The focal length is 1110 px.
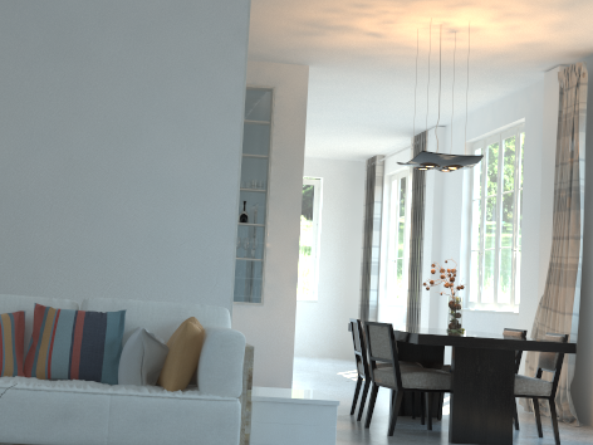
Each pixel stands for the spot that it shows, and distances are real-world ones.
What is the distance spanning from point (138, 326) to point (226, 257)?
1217 millimetres

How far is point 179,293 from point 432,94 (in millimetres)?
6760

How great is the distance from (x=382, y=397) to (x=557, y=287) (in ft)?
6.88

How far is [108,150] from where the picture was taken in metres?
6.23

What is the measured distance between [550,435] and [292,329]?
9.79 ft

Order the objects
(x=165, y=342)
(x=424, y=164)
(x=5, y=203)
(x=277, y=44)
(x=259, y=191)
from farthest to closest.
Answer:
(x=259, y=191)
(x=277, y=44)
(x=424, y=164)
(x=5, y=203)
(x=165, y=342)

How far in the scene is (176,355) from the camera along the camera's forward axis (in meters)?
4.76

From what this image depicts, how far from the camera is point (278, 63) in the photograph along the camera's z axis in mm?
11088

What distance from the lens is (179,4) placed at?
6337mm

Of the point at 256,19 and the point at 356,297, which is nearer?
the point at 256,19

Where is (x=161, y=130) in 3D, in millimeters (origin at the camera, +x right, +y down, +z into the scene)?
(-768, -525, 6280)

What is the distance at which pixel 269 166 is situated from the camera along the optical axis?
11.0 metres

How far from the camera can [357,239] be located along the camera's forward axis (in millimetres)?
18456

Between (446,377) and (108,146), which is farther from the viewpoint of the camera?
(446,377)

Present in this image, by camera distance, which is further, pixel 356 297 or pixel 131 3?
pixel 356 297

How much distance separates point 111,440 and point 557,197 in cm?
658

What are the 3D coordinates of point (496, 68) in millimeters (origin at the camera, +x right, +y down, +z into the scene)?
(1920, -1487, 10880)

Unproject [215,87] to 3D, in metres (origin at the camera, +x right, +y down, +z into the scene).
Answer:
(-0.46, -0.77, 6.35)

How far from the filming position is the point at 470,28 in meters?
9.35

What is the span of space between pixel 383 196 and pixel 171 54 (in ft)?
37.5

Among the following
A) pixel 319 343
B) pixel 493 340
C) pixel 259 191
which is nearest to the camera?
pixel 493 340

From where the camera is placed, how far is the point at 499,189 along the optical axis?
41.5 ft

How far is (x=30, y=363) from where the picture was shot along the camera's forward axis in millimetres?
4933
